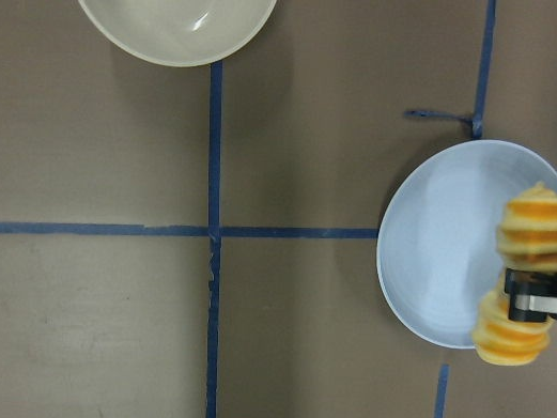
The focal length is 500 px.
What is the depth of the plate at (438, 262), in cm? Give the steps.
Physical size ≈ 19.0 cm
Edge pixels: (401, 321), (514, 143)
Apparent size = sqrt((514 - 401)^2 + (321 - 143)^2) = 211 px
Depth = focal length * physical size / apparent size = 500 * 19.0 / 211 = 45.0 cm
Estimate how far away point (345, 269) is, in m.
0.475
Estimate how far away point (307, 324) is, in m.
0.481
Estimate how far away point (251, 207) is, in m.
0.450
